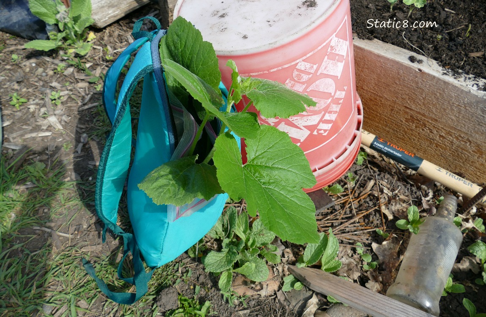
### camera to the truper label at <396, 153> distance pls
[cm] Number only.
91.1

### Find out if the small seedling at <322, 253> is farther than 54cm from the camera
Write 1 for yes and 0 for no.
1

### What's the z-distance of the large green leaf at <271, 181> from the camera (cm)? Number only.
56.9

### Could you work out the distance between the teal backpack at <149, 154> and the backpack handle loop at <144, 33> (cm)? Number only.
18.3

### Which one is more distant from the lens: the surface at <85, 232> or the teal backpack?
surface at <85, 232>

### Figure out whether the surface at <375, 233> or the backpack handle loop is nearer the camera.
backpack handle loop

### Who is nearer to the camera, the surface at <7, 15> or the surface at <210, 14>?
surface at <210, 14>

